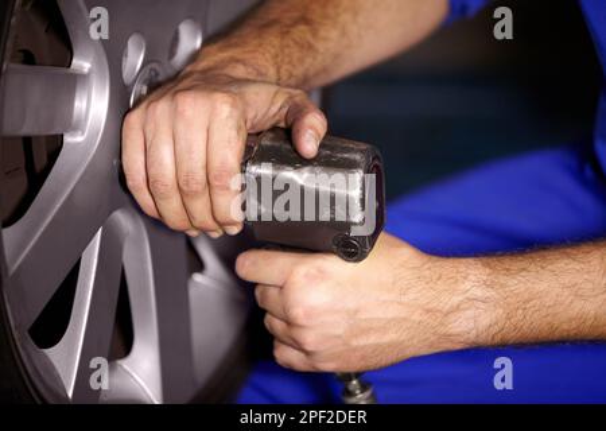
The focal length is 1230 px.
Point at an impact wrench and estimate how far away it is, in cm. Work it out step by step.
Location: (315, 206)
Edge pixels: (280, 128), (375, 400)
Span in pixels = sqrt((375 - 280)^2 + (400 - 128)^2) = 288 px
Real span: about 19.0 cm
Distance from the camera = focal length * real span / span in pixels = 1230 * 19.0 / 288 = 81.1 cm
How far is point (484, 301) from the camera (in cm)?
92.3
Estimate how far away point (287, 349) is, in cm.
95.5
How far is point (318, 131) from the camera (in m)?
0.821
